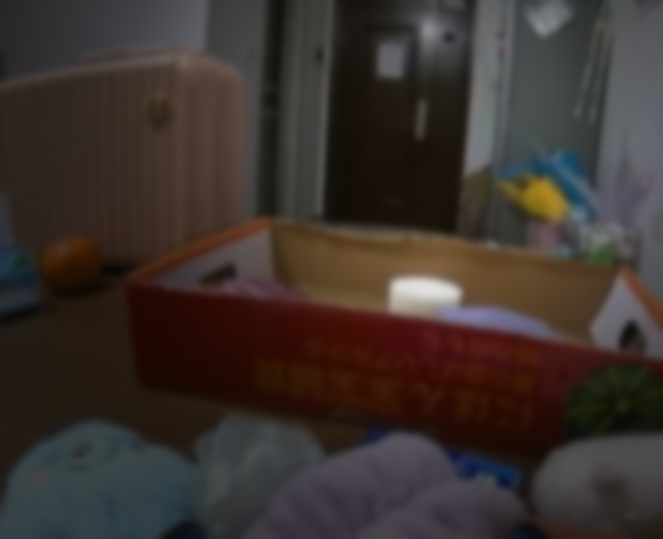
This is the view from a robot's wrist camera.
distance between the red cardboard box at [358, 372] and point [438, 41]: 4.75 m
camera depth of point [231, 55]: 3.03 m
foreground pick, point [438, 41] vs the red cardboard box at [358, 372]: the red cardboard box at [358, 372]
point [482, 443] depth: 0.29 m
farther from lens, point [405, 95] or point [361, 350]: point [405, 95]
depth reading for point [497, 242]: 3.05 m
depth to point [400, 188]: 4.91 m
